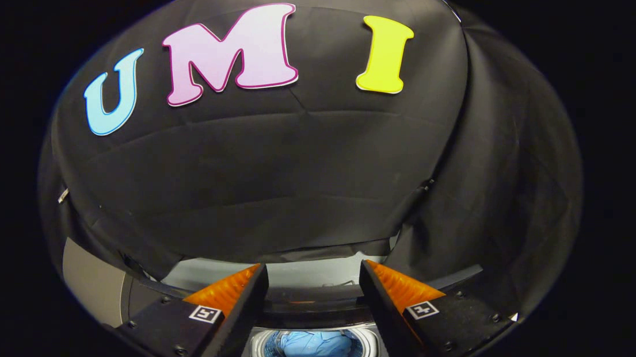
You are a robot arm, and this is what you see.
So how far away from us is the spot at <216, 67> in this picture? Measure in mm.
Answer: The spot at <216, 67> appears at a camera distance of 341 mm.
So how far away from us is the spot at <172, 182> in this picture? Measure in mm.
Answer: The spot at <172, 182> appears at a camera distance of 510 mm.
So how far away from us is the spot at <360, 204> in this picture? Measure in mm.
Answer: The spot at <360, 204> appears at a camera distance of 728 mm.
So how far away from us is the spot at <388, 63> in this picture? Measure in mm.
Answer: The spot at <388, 63> appears at a camera distance of 398 mm.
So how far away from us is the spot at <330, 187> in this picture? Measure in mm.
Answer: The spot at <330, 187> appears at a camera distance of 649 mm.
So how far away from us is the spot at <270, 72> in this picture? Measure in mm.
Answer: The spot at <270, 72> appears at a camera distance of 386 mm.
